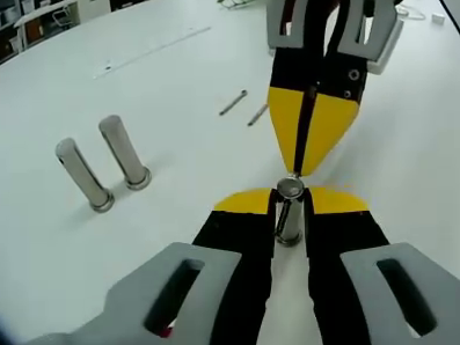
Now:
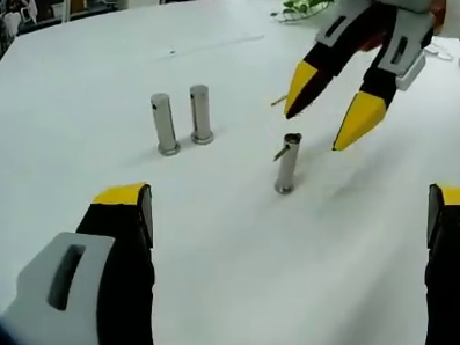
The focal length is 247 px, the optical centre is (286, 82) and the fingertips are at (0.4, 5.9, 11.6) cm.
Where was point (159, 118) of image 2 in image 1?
[73, 172]
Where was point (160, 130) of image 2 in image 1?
[81, 184]
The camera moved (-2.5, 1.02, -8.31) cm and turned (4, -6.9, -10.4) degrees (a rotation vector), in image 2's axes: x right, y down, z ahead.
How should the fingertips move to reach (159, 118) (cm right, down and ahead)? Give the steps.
Match in image 1: (73, 172)
Lens distortion: too large to triangulate
Depth by eye ≈ 21.6 cm
Right of the camera ≈ -12.3 cm
Down from the camera ≈ 3.6 cm
From the fingertips = (right, down, depth) - fingertips = (-12.3, 3.6, 21.6) - (0.4, 5.9, 11.6) = (-12.7, -2.3, 10.0) cm
Between the fingers? no
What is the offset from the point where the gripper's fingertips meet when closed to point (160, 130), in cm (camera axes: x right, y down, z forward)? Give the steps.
Match in image 1: (81, 184)
Lens distortion: too large to triangulate
Depth by eye ≈ 22.1 cm
Right of the camera ≈ -12.6 cm
Down from the camera ≈ 4.8 cm
From the fingertips = (right, down, depth) - fingertips = (-12.6, 4.8, 22.1) - (0.4, 5.9, 11.6) = (-13.0, -1.1, 10.5) cm
Between the fingers? no
